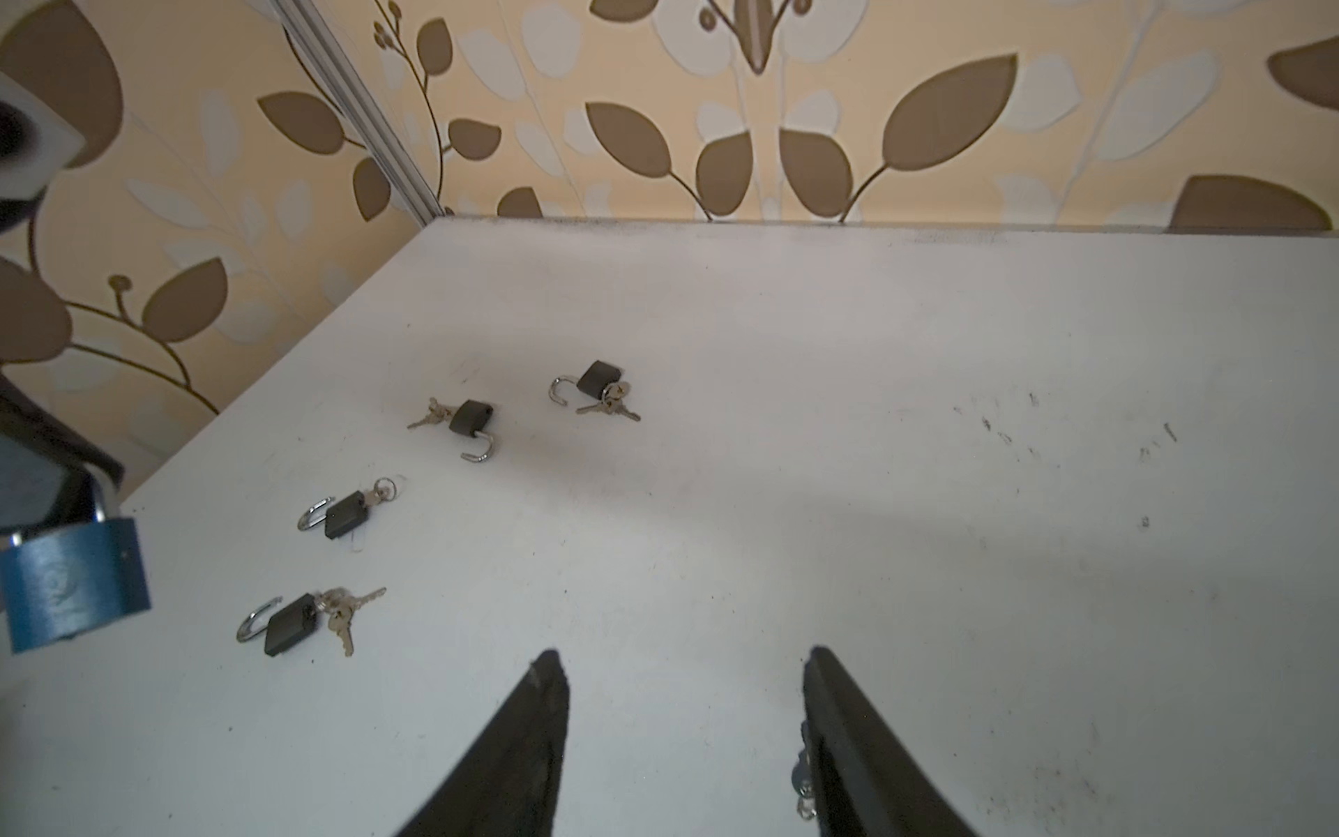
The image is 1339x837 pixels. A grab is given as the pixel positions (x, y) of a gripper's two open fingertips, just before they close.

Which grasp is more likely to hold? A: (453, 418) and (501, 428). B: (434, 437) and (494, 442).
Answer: A

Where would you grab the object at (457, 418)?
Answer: [[451, 450], [498, 397]]

